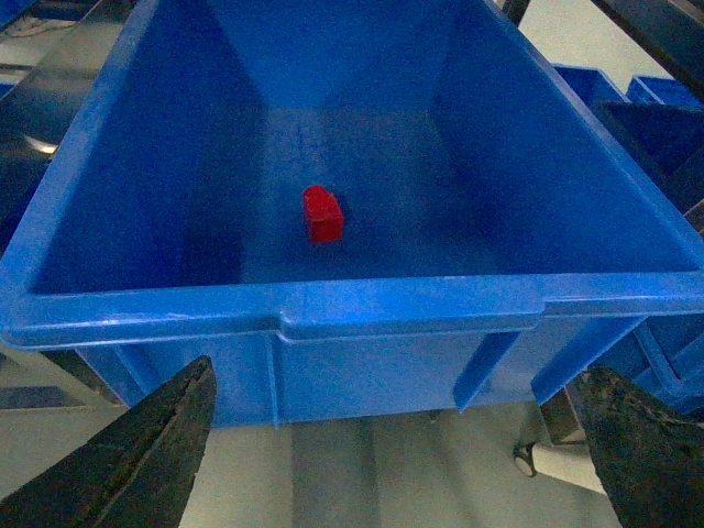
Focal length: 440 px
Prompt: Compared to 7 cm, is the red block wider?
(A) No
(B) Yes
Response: A

